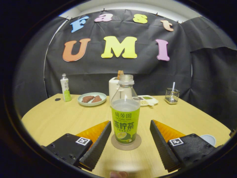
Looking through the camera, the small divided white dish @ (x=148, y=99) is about 19.1 in away.
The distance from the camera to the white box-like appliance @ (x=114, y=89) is 15.9 in.
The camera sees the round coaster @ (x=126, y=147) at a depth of 6.4 in.
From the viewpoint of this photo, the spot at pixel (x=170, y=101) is 16.9 in away.
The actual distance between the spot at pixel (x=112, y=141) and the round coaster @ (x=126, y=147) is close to 1.9 in.
